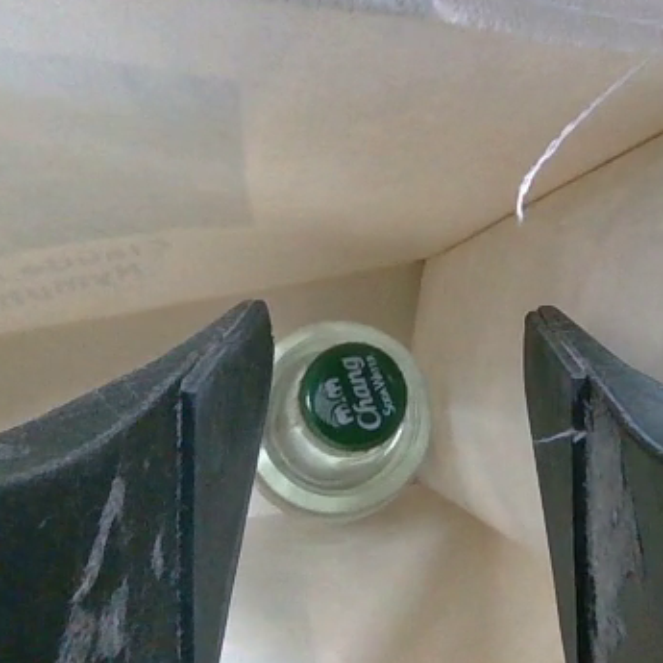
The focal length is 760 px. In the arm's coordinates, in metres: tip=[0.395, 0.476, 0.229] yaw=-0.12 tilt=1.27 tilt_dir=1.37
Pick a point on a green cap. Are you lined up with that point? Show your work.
Green cap: pixel (346, 416)
Where the gripper would land if lowered straight down: (372, 357)
Error right in the image: about -0.005 m
Error up in the image: about -0.015 m
Image right, in the arm's axes = (cos(yaw), sin(yaw)) = (cos(-0.12), sin(-0.12)) = (0.993, -0.120)
Image up, in the arm's axes = (-sin(yaw), cos(yaw)) = (0.120, 0.993)
Move = error right * image right + error up * image up = -0.005 * (0.993, -0.120) + (-0.015) * (0.120, 0.993) = (-0.007, -0.014) m
Target = tip + move = (0.395, 0.476) + (-0.007, -0.014) = (0.388, 0.462) m
Distance to move = sqrt((-0.007)^2 + (-0.014)^2) = 0.016 m
Lined up (within 0.02 m)? 0.016 < 0.02, so yes
